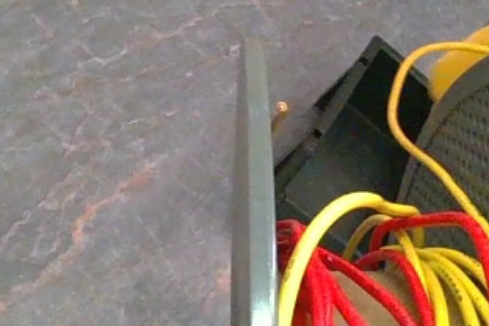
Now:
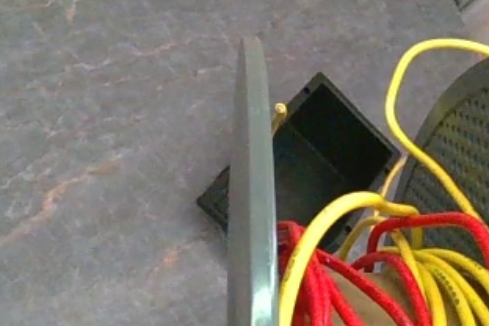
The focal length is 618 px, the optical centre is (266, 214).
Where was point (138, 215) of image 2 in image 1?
[183, 233]
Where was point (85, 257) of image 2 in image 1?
[129, 293]
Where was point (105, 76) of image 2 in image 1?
[125, 68]
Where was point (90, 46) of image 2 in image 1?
[102, 34]
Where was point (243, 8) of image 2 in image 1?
out of view
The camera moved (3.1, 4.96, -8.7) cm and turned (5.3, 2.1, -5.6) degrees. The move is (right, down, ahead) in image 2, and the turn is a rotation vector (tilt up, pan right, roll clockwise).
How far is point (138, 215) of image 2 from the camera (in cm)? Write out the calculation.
Match in image 1: (183, 233)
Lens distortion: small
With the camera's turn undone = (183, 233) rotated by (-5.3, -2.1, 5.6) degrees = (155, 281)
Parallax in y = 281 − 215 = 66 px
Pixels from centre = 281 − 214 = 67 px
Depth = (focal length × move down − pixels from centre × move ahead) / parallax = (618 × 4.96 − 67 × (-8.7)) / 66 = (3065.28 − (-582.9)) / 66 = 3648.18 / 66 = 55.3 cm
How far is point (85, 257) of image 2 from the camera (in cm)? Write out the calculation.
Match in image 1: (129, 293)
Lens distortion: small
With the camera's turn undone = (129, 293) rotated by (-5.3, -2.1, 5.6) degrees = (93, 338)
Parallax in y = 338 − 257 = 81 px
Pixels from centre = 338 − 214 = 124 px
Depth = (focal length × move down − pixels from centre × move ahead) / parallax = (618 × 4.96 − 124 × (-8.7)) / 81 = (3065.28 − (-1078.8)) / 81 = 4144.08 / 81 = 51.2 cm
